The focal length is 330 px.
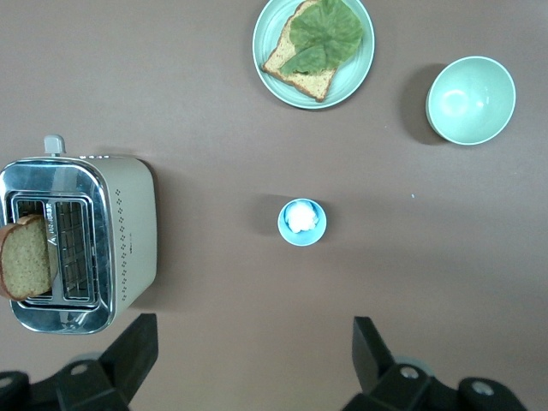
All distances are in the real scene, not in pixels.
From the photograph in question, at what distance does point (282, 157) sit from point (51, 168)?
34.8 cm

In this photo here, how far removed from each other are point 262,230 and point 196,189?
0.142 meters

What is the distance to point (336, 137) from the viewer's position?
23.03 inches

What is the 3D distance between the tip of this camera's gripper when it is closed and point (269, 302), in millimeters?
491

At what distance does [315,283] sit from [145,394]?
425 millimetres

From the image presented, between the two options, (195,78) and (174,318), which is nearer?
(195,78)

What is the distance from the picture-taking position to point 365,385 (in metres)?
0.127

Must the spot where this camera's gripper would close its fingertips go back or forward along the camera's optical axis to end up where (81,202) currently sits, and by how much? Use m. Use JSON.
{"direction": "forward", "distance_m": 0.277}

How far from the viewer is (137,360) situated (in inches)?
5.06

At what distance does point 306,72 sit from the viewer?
1.797 feet

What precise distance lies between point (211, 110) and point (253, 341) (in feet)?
1.467

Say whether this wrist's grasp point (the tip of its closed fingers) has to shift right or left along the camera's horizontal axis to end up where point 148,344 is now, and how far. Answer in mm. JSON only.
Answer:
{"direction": "left", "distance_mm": 44}

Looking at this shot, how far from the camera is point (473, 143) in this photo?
53.5 centimetres

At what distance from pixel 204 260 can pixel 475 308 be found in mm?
527

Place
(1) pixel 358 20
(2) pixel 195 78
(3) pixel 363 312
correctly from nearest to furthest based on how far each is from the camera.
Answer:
(1) pixel 358 20, (2) pixel 195 78, (3) pixel 363 312

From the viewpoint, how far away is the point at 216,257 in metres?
0.628

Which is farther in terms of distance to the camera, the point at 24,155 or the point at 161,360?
the point at 161,360

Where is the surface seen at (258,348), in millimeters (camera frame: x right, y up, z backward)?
(-37, -278, -658)

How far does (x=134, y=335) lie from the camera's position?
0.128 m

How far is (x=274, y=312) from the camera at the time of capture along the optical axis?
2.114 feet

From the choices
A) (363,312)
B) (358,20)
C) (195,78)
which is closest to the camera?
(358,20)

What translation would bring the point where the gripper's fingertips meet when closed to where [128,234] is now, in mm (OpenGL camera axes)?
(-212, 25, -333)

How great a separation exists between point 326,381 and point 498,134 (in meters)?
0.565

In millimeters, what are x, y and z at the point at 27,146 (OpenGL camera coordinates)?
(-455, 114, -601)

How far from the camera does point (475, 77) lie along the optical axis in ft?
1.758

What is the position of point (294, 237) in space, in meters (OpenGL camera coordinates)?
(0.030, -0.049, -0.575)

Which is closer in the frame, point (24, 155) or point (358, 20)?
point (358, 20)
